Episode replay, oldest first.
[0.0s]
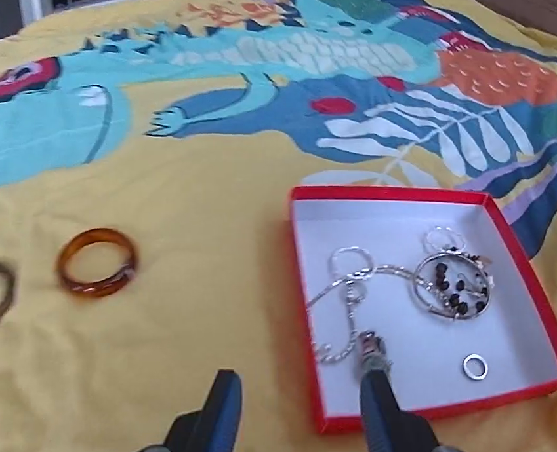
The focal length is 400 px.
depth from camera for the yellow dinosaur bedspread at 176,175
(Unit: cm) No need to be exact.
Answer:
approximately 41 cm
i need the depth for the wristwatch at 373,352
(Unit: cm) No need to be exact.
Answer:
approximately 27 cm
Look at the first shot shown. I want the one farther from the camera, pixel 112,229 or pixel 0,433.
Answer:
pixel 112,229
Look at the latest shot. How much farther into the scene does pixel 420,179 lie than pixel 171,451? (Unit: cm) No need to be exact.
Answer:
approximately 35 cm
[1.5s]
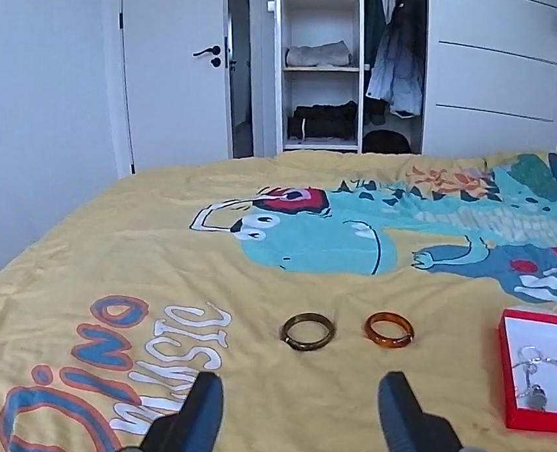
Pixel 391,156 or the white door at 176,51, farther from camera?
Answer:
the white door at 176,51
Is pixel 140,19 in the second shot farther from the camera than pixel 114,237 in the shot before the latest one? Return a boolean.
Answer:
true
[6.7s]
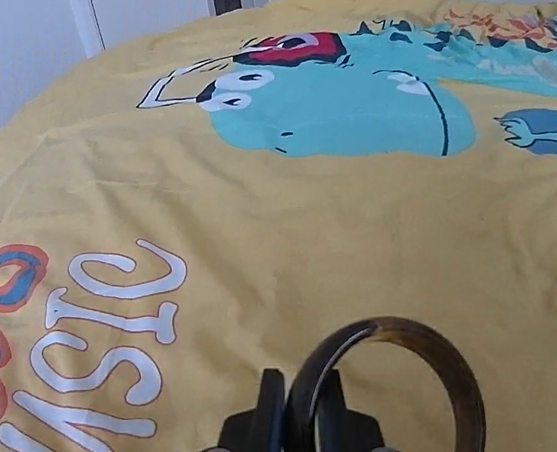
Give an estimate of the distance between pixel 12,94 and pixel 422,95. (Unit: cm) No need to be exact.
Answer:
approximately 179 cm
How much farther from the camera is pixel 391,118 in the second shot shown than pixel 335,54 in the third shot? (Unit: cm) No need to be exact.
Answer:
158 cm
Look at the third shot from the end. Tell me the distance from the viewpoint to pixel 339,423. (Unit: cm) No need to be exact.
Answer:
approximately 22 cm
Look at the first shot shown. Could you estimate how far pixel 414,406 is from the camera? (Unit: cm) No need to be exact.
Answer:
approximately 25 cm
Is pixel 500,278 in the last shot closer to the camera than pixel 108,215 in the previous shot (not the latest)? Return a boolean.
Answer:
true
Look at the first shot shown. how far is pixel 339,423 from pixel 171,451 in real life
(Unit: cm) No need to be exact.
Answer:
approximately 17 cm
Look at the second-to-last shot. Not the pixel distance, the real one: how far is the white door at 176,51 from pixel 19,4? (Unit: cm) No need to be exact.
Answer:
approximately 94 cm
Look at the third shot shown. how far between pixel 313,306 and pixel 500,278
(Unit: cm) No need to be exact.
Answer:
approximately 14 cm
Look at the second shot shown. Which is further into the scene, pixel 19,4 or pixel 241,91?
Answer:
pixel 241,91
